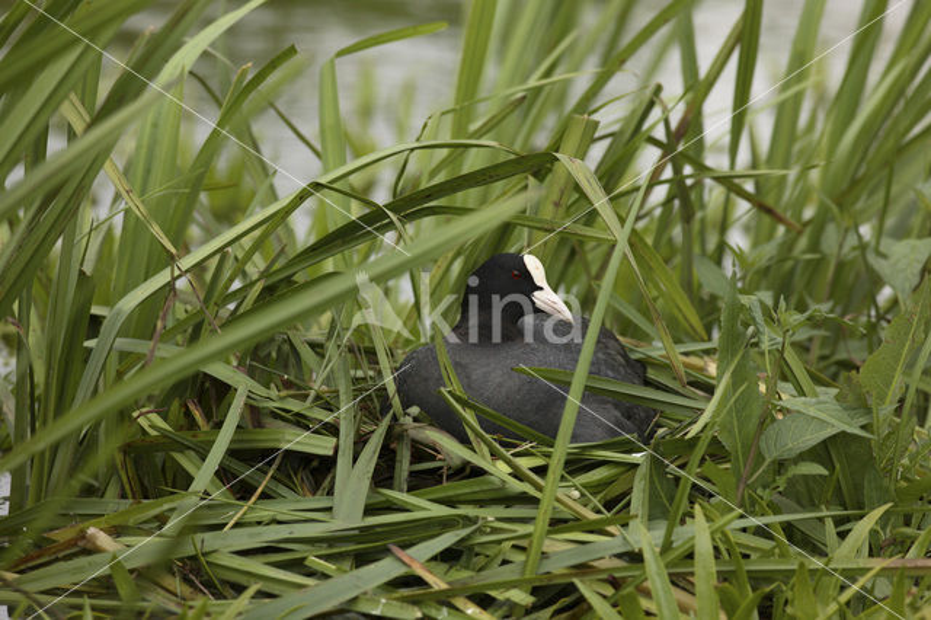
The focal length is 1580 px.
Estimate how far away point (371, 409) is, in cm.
115.2
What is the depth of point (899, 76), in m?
1.377
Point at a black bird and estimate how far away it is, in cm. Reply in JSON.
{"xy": [517, 341], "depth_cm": 120.1}
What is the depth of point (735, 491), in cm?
100.0
